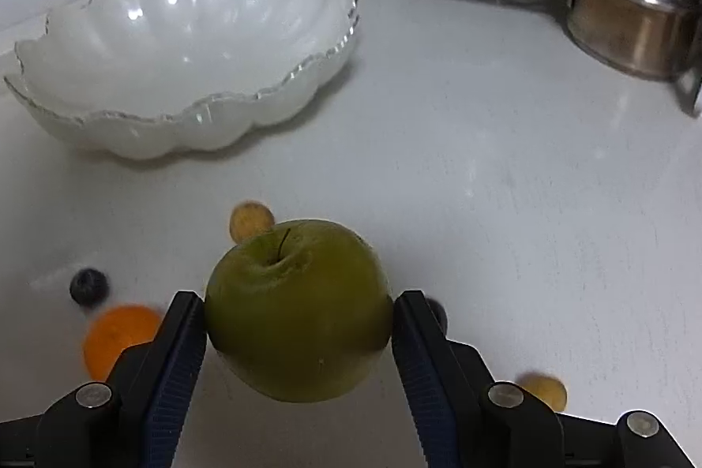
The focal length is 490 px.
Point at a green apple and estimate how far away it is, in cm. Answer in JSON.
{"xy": [298, 310], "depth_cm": 9.7}
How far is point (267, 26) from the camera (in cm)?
44.0
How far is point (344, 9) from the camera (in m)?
0.361
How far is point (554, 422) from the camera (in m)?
0.063
